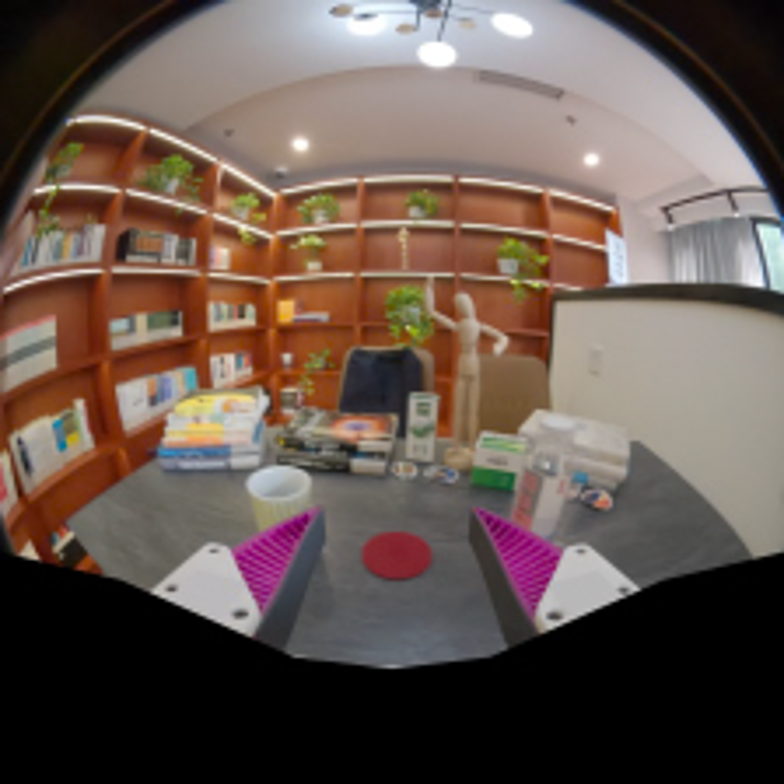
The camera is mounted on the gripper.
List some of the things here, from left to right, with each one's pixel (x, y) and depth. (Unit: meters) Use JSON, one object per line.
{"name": "green potted plant", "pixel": [243, 204], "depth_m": 1.880}
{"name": "white cup", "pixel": [278, 495], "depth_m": 0.370}
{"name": "wooden bookshelf", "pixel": [281, 278], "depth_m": 2.470}
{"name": "green potted plant", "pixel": [309, 243], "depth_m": 2.330}
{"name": "green potted plant", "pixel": [316, 362], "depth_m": 2.651}
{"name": "green potted plant", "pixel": [323, 208], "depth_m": 2.222}
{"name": "chair", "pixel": [372, 379], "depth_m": 1.193}
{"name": "red round coaster", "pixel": [390, 554], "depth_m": 0.344}
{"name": "green potted plant", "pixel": [407, 320], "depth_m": 2.359}
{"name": "green and white box", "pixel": [421, 425], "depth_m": 0.580}
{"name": "green potted plant", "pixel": [421, 204], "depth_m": 2.169}
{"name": "wooden mannequin figure", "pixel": [467, 390], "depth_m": 0.564}
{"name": "green and white box", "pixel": [498, 463], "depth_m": 0.484}
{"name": "chair", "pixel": [509, 386], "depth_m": 1.160}
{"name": "green potted plant", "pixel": [516, 257], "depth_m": 2.111}

